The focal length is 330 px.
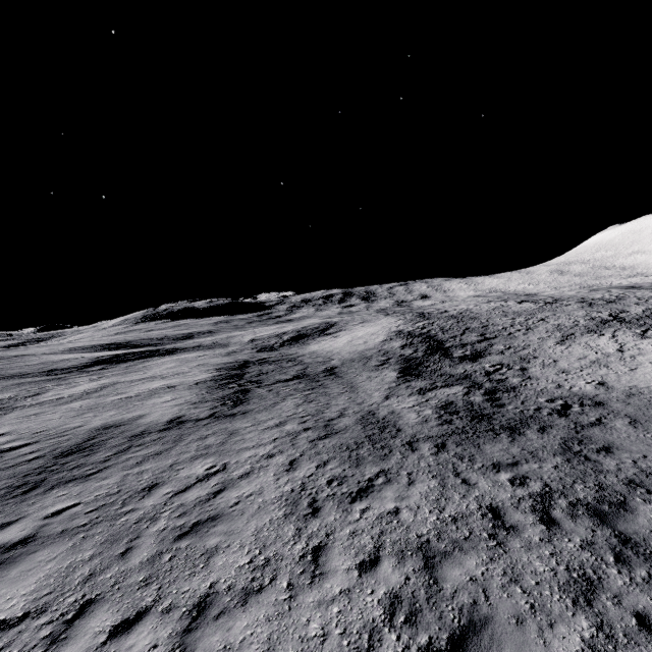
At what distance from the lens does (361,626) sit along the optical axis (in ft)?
16.3

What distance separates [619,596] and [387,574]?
364 centimetres

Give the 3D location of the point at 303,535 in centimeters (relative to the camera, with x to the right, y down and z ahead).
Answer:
(-50, 456, 709)

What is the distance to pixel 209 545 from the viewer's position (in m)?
7.00

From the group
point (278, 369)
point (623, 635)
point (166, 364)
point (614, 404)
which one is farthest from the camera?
point (166, 364)

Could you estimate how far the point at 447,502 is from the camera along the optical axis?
7879 millimetres

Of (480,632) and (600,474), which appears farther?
(600,474)

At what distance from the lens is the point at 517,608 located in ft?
16.7

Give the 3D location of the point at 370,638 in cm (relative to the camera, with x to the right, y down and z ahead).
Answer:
(65, 458, 478)

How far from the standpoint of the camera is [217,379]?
2375 centimetres

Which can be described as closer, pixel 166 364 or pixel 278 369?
pixel 278 369

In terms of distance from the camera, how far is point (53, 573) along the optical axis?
21.5 feet

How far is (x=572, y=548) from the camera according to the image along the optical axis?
622 cm

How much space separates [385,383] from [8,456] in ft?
59.3

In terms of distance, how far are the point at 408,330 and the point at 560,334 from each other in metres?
14.9

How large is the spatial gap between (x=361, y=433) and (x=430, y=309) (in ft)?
177

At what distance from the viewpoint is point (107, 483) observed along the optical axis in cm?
1010

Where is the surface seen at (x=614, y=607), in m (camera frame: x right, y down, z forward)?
(4.44, 4.33, 5.01)

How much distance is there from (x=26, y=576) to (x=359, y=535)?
673 centimetres

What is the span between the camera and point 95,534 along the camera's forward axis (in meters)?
7.68

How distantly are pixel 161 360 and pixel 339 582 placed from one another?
120 feet

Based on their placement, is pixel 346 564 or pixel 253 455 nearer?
pixel 346 564

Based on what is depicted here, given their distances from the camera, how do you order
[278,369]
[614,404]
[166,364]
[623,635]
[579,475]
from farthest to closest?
[166,364]
[278,369]
[614,404]
[579,475]
[623,635]
